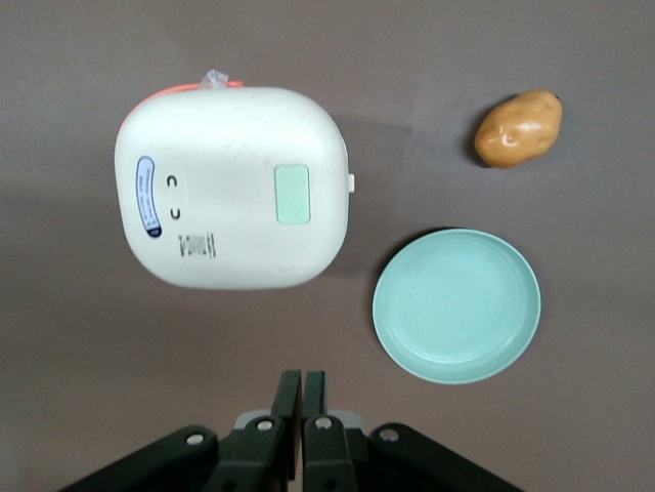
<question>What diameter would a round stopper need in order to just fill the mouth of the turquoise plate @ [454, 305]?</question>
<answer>roughly 0.19 metres</answer>
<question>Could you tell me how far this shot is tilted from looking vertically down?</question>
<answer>roughly 14 degrees</answer>
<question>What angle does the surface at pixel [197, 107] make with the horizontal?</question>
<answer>roughly 27 degrees</answer>
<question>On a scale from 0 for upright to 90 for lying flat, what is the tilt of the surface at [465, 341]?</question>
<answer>roughly 86 degrees</answer>
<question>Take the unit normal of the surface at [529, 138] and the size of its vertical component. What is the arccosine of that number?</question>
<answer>roughly 10 degrees</answer>
